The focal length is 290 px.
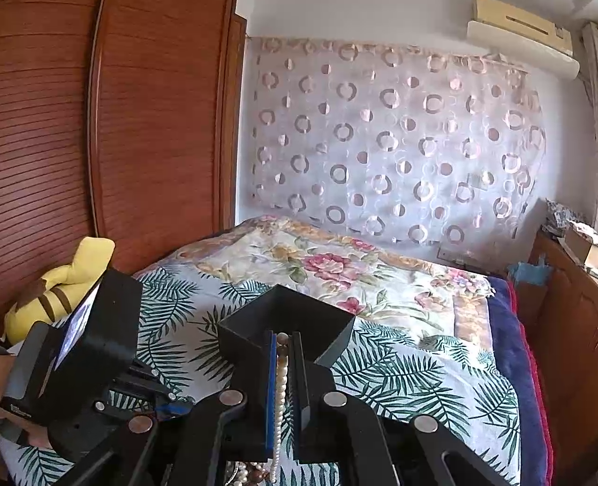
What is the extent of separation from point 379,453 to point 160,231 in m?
1.275

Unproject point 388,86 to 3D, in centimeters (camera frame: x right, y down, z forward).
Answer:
(64.1, -112.6, 178.9)

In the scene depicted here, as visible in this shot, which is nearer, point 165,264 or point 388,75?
point 165,264

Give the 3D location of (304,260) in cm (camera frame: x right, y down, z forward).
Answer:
(2.3, 7.7, 128.8)

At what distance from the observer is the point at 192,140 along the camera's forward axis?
3.989 ft

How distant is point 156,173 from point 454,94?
1.899 metres

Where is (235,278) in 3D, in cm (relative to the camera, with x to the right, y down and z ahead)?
(-23.0, 12.8, 104.0)

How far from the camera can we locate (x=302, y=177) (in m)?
2.262

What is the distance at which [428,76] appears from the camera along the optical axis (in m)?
1.647

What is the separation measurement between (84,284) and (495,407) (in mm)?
896

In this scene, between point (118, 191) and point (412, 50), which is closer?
point (118, 191)

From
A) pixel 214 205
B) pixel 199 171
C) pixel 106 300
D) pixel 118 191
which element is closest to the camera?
pixel 106 300

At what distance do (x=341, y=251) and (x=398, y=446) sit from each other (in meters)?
1.372

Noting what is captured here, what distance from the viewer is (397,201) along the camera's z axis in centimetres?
203.1

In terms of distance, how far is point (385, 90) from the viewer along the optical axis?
180.7 cm

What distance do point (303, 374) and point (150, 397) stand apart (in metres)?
0.184

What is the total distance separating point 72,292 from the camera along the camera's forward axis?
0.565m

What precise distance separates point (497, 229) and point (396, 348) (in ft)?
6.177

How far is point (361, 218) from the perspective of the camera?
2183mm

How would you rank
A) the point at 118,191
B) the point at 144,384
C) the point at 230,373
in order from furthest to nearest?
the point at 118,191, the point at 230,373, the point at 144,384

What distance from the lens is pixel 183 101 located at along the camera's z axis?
108.4 centimetres

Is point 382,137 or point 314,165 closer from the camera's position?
point 382,137

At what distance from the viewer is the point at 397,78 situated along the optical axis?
174.2 cm
